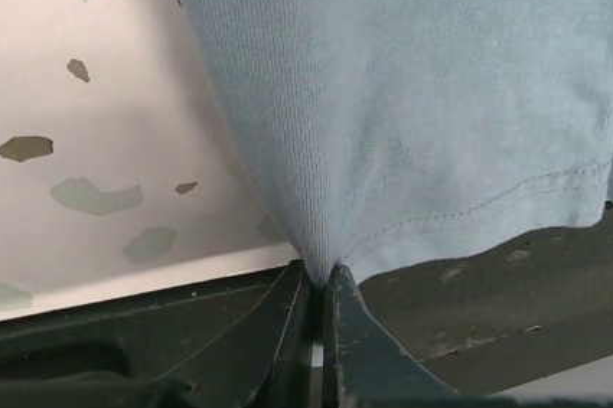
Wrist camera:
* **the cloth at (475, 35) left/right from fingers (millimeters; positive means right):** +38
